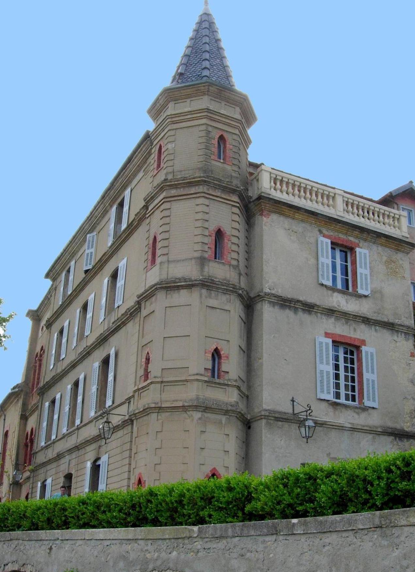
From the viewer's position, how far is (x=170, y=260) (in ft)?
75.0

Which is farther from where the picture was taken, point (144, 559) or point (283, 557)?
point (144, 559)

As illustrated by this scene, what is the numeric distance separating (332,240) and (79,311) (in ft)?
42.2

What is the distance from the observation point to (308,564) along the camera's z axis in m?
10.6

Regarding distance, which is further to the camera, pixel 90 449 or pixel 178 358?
pixel 90 449

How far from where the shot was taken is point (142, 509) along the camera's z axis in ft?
47.4

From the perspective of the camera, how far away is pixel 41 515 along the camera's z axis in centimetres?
1766

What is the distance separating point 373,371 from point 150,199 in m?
9.23

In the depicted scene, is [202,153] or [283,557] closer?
[283,557]

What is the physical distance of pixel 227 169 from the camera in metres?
24.2

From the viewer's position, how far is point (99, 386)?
27606 mm

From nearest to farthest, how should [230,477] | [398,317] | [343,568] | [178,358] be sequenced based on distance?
1. [343,568]
2. [230,477]
3. [178,358]
4. [398,317]

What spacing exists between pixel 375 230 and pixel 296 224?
334 centimetres

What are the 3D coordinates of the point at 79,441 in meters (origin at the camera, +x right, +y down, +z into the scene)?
(-4.86, 5.92, 28.15)

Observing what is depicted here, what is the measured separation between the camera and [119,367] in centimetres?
2574

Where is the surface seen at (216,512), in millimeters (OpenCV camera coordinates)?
(146, 3882, 12708)

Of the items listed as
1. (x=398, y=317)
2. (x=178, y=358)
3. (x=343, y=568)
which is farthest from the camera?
(x=398, y=317)

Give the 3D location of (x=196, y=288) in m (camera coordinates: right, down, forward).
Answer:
(-0.32, 0.08, 22.15)

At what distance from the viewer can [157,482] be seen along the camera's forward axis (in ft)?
66.4

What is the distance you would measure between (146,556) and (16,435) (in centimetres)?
2873

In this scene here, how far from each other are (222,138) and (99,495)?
43.5 ft

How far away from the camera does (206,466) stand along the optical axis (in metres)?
20.3

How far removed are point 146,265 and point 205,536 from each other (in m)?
13.0
